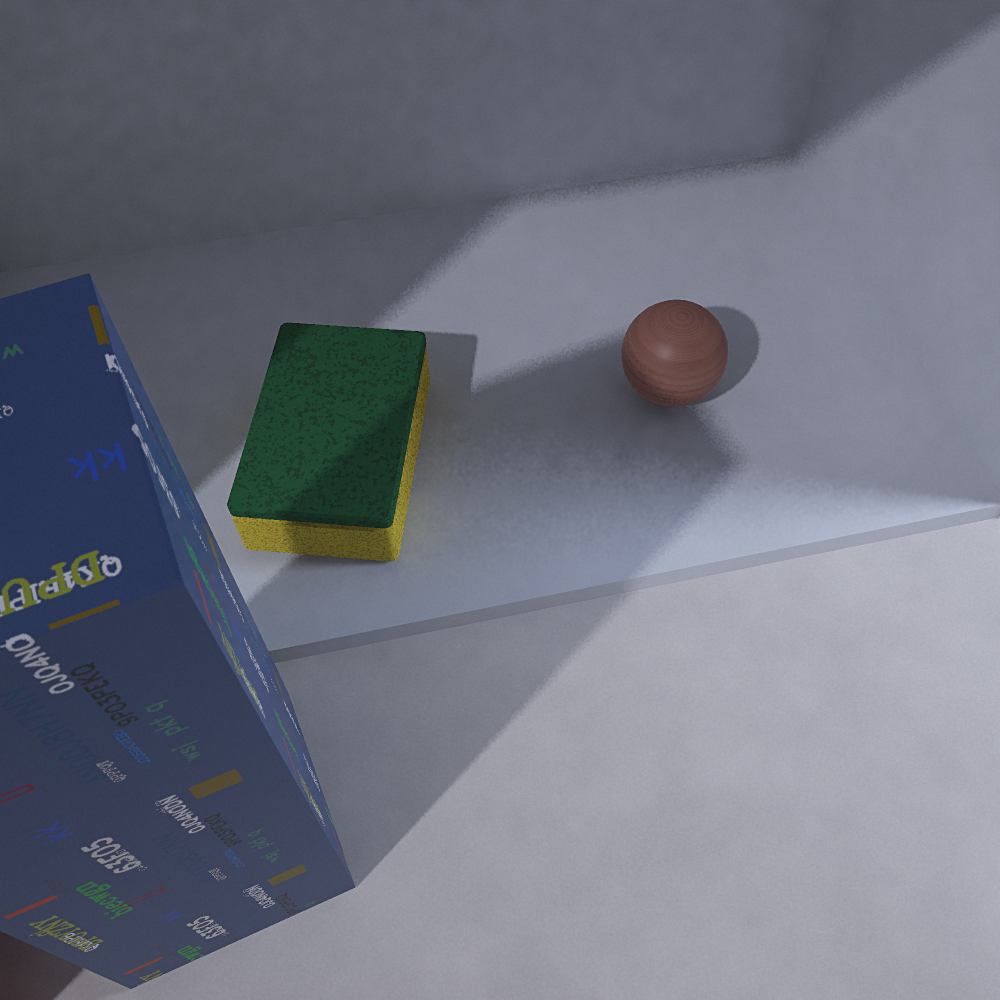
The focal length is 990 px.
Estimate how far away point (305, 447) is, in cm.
36.3
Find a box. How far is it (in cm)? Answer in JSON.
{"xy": [131, 679], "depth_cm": 16.3}
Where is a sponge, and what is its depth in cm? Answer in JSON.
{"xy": [333, 443], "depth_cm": 36.4}
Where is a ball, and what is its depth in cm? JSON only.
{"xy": [674, 353], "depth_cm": 37.8}
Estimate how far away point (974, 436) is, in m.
0.397
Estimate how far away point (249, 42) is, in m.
0.395
